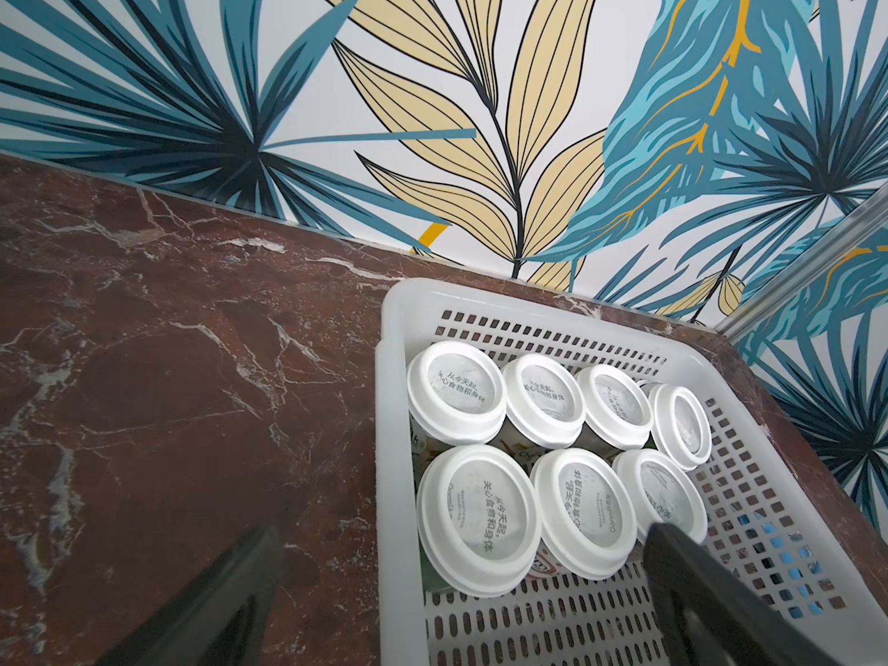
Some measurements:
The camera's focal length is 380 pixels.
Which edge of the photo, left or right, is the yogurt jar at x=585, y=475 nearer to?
right
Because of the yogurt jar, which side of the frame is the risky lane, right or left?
right
